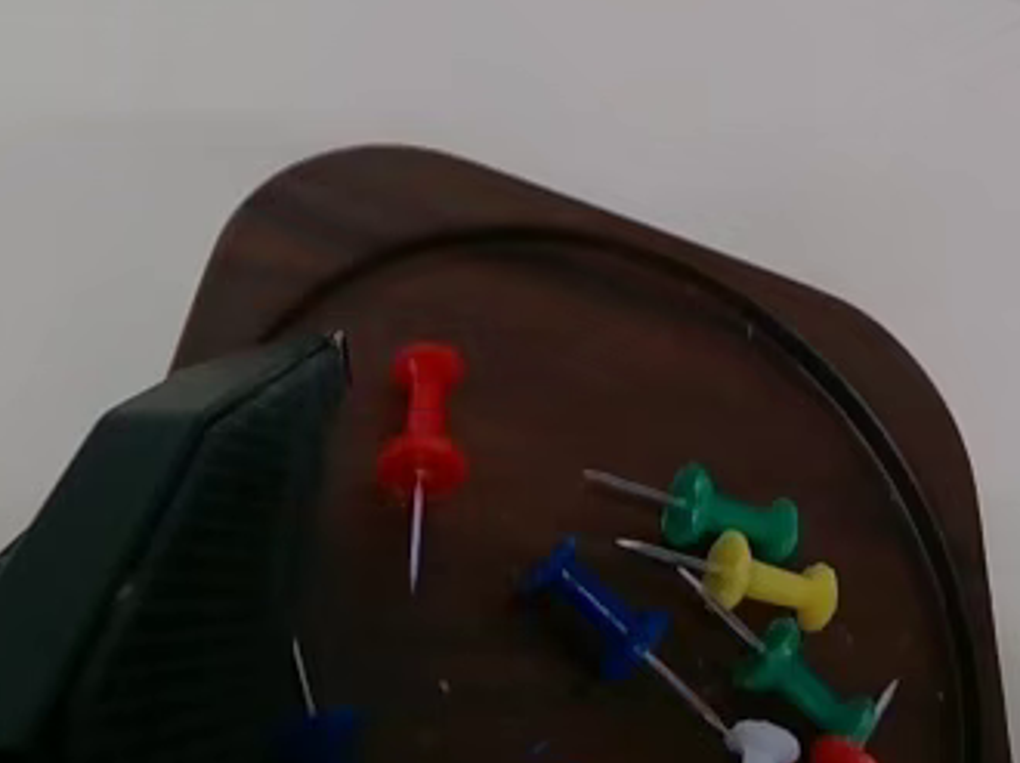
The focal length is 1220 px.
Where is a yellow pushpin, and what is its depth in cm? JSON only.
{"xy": [734, 576], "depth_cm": 16.2}
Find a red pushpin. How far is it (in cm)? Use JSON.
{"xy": [418, 461], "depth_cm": 14.4}
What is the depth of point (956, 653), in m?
0.173
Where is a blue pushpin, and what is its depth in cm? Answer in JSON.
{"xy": [632, 631], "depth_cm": 15.5}
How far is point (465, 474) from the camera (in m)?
0.153
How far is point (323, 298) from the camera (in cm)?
14.9
